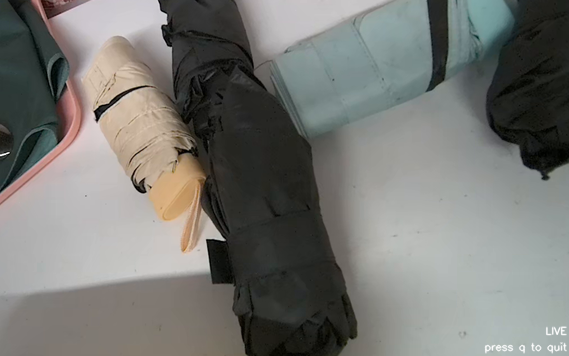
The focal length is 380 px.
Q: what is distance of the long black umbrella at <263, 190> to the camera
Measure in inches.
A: 9.4
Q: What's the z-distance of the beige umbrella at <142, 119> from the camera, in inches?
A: 11.5
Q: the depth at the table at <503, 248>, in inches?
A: 9.9
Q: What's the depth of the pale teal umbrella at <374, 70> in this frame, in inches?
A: 10.6
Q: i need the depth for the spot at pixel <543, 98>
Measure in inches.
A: 8.6
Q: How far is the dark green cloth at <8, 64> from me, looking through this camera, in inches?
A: 16.1
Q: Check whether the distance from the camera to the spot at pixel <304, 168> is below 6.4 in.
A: No
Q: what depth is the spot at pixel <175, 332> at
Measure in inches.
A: 11.0
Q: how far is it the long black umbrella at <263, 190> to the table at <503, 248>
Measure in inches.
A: 5.8
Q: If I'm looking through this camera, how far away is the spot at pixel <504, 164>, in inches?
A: 10.5
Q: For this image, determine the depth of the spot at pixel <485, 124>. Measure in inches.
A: 10.9
